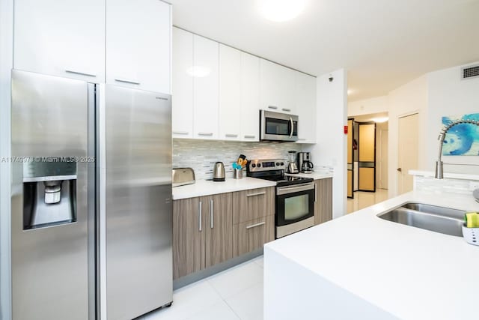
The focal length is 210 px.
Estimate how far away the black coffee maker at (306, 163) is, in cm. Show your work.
Endpoints: (305, 151), (305, 172)
Real span ≈ 34.5 cm
Span in pixels = 172 - 151 = 21 px
Depth = focal length * real span / span in pixels = 210 * 34.5 / 21 = 345.0 cm
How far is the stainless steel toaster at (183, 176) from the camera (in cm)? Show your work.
Endpoints: (172, 177), (195, 177)
Real span ≈ 24.5 cm
Span in pixels = 195 - 172 = 23 px
Depth = focal length * real span / span in pixels = 210 * 24.5 / 23 = 223.7 cm
